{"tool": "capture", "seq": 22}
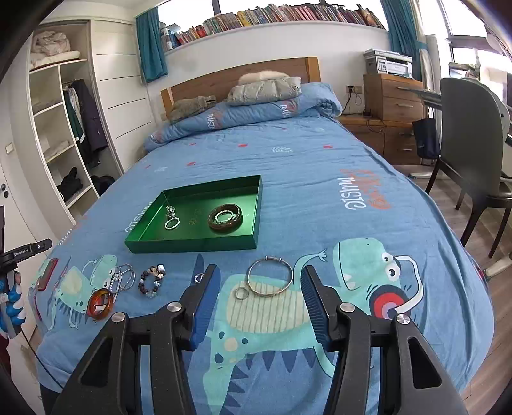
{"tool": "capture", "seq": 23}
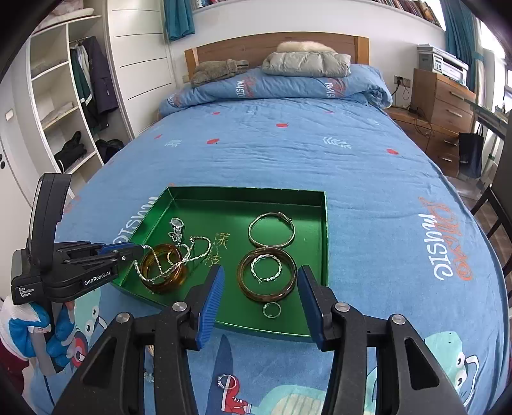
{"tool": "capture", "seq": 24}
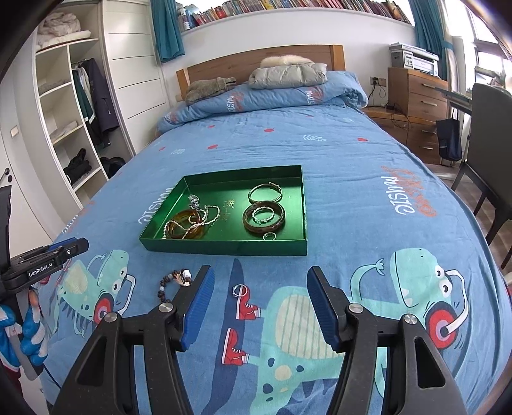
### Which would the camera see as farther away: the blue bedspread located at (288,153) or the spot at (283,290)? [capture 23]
Given the blue bedspread located at (288,153) and the spot at (283,290), the farther one from the lens is the blue bedspread located at (288,153).

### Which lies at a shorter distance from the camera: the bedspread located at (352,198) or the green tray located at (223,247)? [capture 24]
Measured from the camera, the closer of the bedspread located at (352,198) and the green tray located at (223,247) is the green tray.

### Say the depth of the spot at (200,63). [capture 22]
The spot at (200,63) lies at roughly 1409 mm from the camera.

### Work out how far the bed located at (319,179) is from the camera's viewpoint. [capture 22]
The photo places the bed located at (319,179) at a depth of 490 mm.

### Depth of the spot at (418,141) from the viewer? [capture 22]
In camera coordinates, the spot at (418,141) has a depth of 1147 mm.

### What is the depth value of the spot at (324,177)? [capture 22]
The z-distance from the camera to the spot at (324,177) is 495 mm.

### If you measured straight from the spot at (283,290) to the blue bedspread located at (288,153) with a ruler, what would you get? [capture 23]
The straight-line distance between the spot at (283,290) and the blue bedspread located at (288,153) is 364 mm.

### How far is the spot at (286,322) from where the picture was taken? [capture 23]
The z-distance from the camera to the spot at (286,322) is 198 mm.

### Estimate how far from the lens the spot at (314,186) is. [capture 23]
The spot at (314,186) is at a depth of 369 mm.

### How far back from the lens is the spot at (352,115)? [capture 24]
Along the camera's viewing axis, the spot at (352,115) is 933 mm out.

